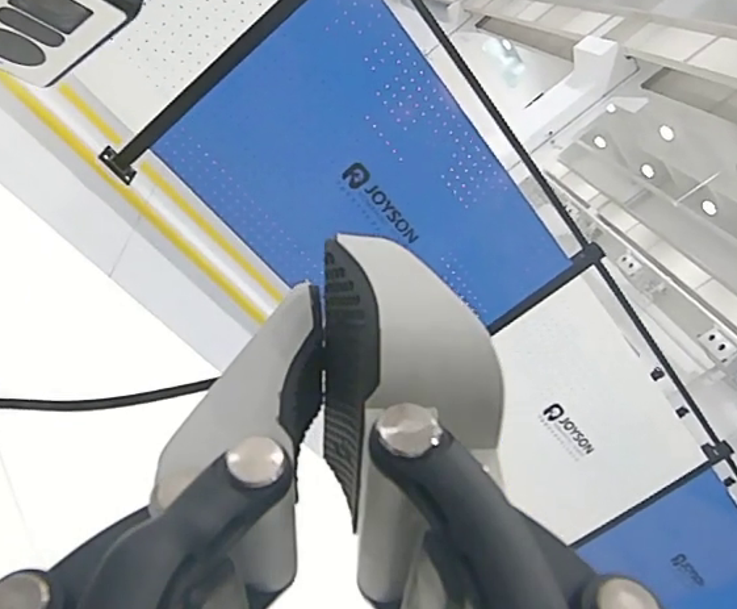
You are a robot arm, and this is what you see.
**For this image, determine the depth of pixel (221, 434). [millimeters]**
Depth: 91 millimeters.

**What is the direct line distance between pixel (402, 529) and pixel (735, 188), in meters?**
About 6.291 meters.

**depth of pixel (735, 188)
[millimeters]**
Around 5469 millimeters.

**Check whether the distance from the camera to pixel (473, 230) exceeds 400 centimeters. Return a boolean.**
false

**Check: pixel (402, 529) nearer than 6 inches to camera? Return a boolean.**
true

